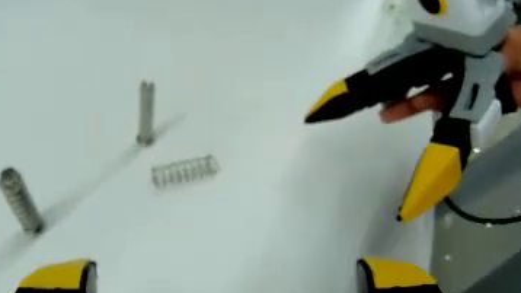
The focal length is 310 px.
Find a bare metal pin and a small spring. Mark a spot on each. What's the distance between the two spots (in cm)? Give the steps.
Bare metal pin: pixel (147, 89), depth ≈ 22.4 cm
Small spring: pixel (195, 169), depth ≈ 24.6 cm
Difference in the image plane ≈ 7.1 cm
Depth difference = 24.6 - 22.4 = 2.2 cm
Total distance = √(difference in the image plane² + depth difference²) = √(7.1² + 2.2²) = 7.4 cm
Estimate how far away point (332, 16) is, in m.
0.670
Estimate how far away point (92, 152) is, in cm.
23.9
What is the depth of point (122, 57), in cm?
35.7
